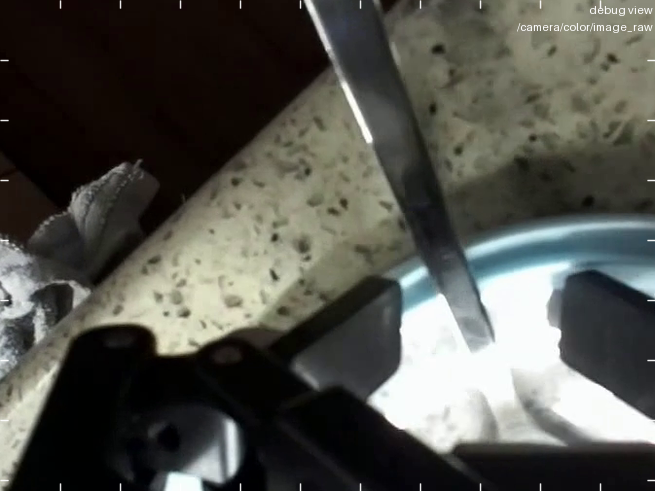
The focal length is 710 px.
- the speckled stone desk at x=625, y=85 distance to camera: 0.149 meters
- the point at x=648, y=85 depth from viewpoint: 0.149 meters
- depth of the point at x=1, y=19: 0.972 meters
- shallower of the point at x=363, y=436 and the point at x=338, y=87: the point at x=363, y=436
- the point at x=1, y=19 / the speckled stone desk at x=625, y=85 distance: 1.004 meters
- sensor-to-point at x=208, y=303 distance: 0.173 meters
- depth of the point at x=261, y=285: 0.170 meters
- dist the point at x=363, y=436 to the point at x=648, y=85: 0.103 meters
